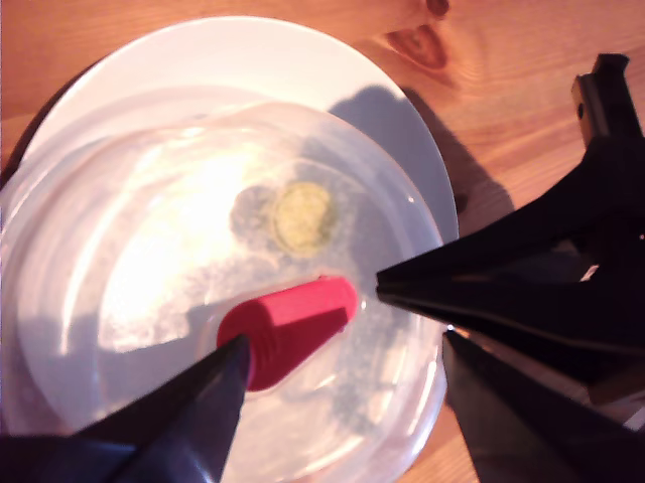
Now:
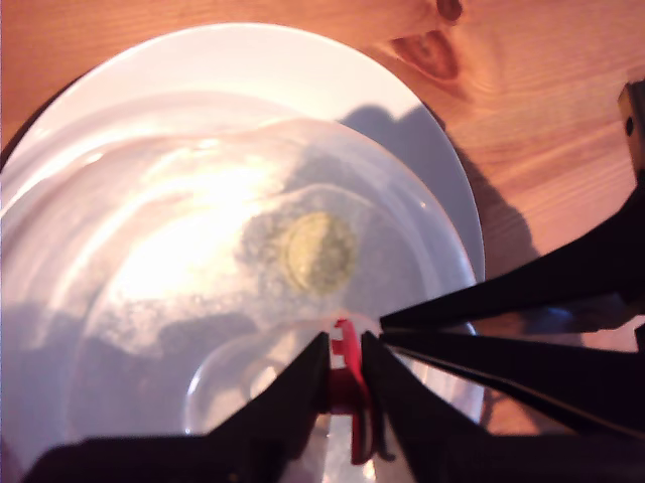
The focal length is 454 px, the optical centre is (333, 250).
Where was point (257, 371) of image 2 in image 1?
hidden
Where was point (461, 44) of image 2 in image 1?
[448, 37]
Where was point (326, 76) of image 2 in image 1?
[329, 65]
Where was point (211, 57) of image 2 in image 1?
[231, 49]
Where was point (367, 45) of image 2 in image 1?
[364, 38]
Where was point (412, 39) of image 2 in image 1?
[404, 33]
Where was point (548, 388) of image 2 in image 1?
[518, 312]
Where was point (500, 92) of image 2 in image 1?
[484, 80]
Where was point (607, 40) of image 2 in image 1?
[582, 32]
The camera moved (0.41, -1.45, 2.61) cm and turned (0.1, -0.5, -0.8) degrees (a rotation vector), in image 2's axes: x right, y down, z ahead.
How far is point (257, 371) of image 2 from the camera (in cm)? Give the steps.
Same point in image 1: hidden, so can't triangulate
Depth by eye ≈ 18.4 cm
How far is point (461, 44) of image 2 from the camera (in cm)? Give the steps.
Same point in image 1: (448, 37)
Lens distortion: small
With the camera's turn undone = (448, 37) rotated by (-0.1, 0.5, 0.8) degrees = (455, 39)
Parallax in x = 455 − 461 = -6 px, too small to triangulate
Depth by eye ≈ 23.1 cm
